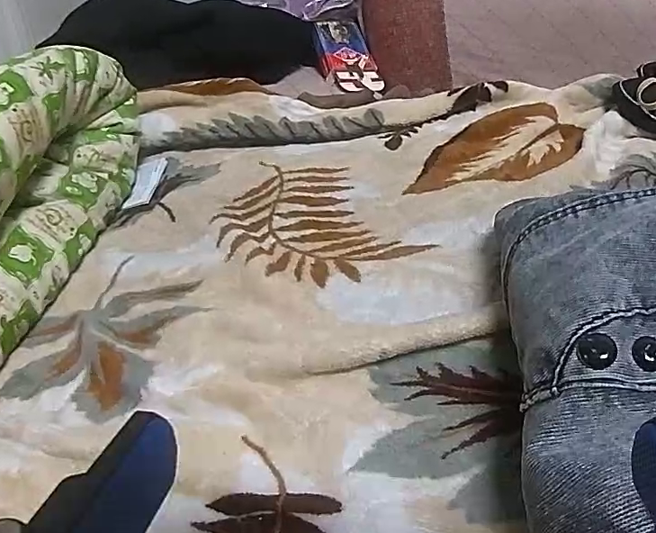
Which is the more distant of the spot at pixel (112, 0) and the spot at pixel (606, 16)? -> The spot at pixel (112, 0).
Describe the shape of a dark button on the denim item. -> The button is round.
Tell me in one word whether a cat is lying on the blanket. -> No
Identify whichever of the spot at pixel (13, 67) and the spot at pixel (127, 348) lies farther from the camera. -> The spot at pixel (13, 67).
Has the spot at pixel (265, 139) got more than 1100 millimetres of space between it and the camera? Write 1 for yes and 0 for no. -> 0
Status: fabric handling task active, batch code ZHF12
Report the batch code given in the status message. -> The batch code is ZHF12.
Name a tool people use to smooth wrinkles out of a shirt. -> An iron
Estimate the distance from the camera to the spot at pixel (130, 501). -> 93 millimetres.
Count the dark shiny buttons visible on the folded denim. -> Two buttons
